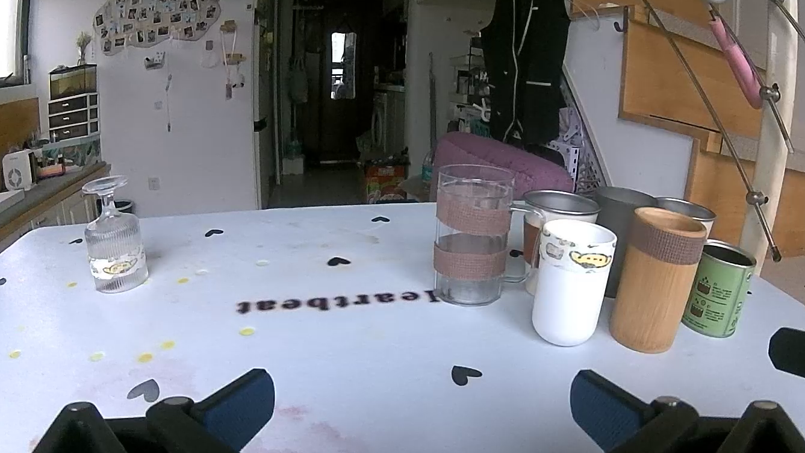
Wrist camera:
What would the white cup at <575, 249> measure tip to tip? Roughly is fine. Say it as you would aloud.
eleven centimetres
How far away from the viewer does the bamboo cup at <665, 243> sit? Roughly is fine. Say it as you would aloud.
thirty-two centimetres
